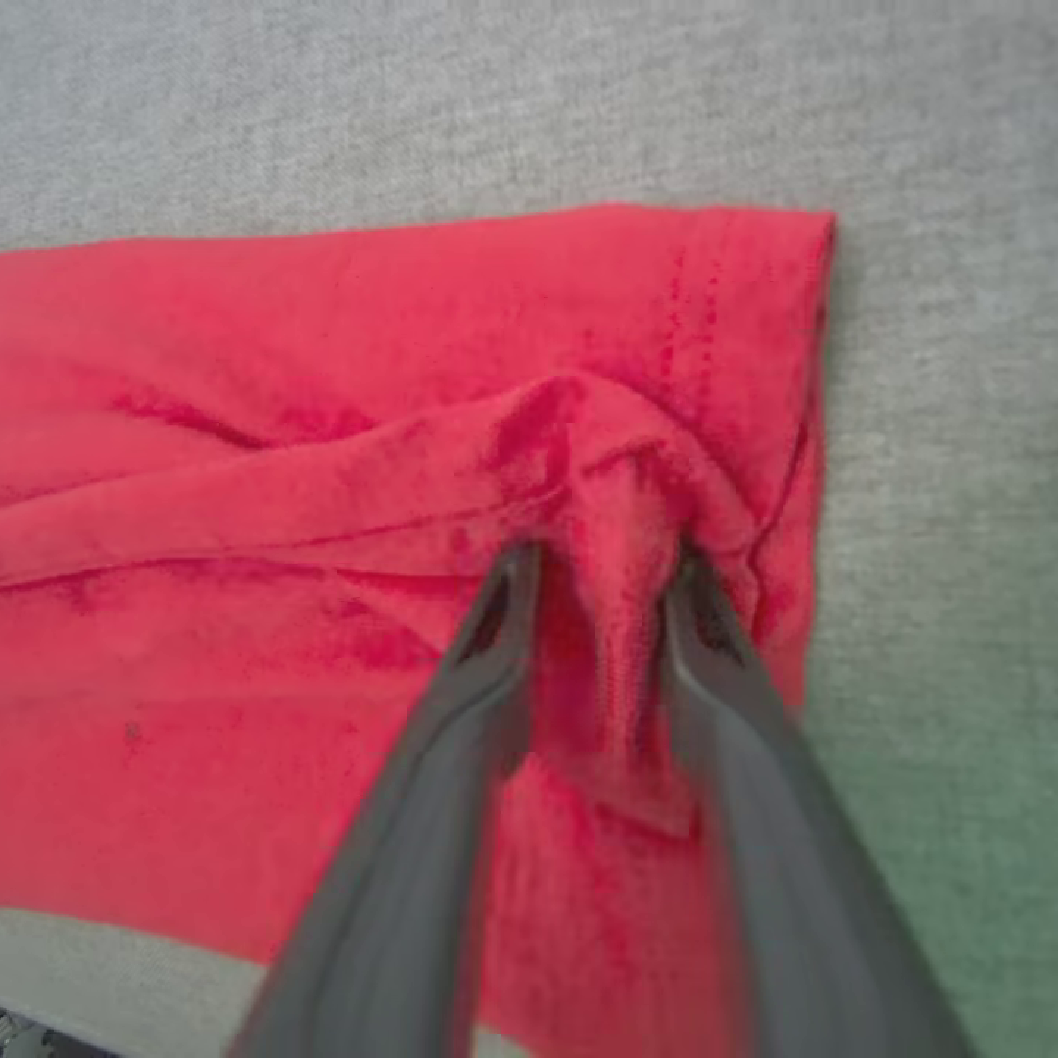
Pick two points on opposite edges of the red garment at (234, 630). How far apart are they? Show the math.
True span ≈ 12.8 cm
Opposite edges: (226, 950), (244, 239)
Apparent span = √((244 - 226)² + (950 - 239)²) = 711 px
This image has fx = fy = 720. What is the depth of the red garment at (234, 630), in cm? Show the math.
Distance from the camera = focal length · true span / apparent span = 720 · 12.8 / 711 = 13.0 cm
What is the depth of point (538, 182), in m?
0.112
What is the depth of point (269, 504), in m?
0.114
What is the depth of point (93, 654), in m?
0.134
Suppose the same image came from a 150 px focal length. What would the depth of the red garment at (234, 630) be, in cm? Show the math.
Distance from the camera = focal length · true span / apparent span = 150 · 12.8 / 711 = 2.7 cm
